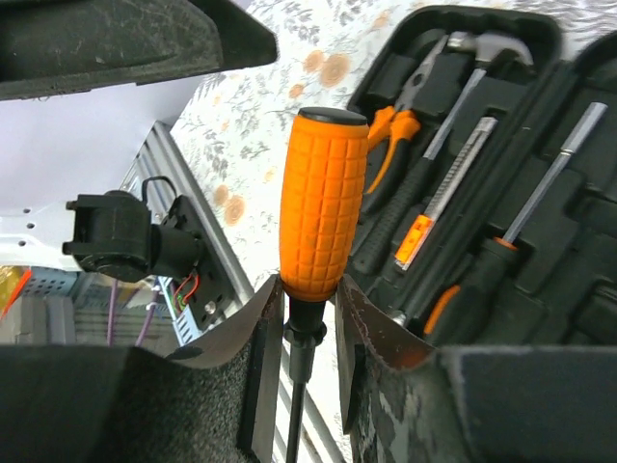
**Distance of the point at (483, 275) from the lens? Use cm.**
24.4

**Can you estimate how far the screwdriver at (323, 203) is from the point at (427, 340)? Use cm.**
18.0

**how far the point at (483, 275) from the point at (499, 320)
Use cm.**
3.0

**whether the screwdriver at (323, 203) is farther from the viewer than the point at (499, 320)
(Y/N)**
N

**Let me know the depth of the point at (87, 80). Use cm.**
11.0

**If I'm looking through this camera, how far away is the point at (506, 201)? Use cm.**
24.9

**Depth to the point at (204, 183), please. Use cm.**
52.9

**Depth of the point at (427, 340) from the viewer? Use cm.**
25.6

